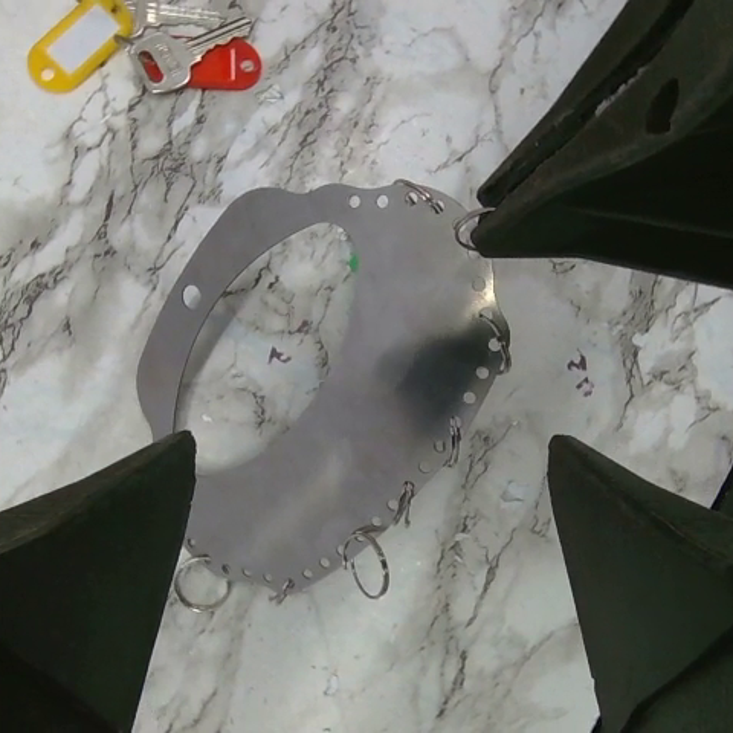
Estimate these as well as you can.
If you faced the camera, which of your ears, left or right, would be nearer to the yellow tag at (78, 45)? right
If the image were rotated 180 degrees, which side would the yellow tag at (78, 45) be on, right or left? right
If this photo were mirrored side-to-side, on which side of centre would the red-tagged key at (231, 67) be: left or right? right
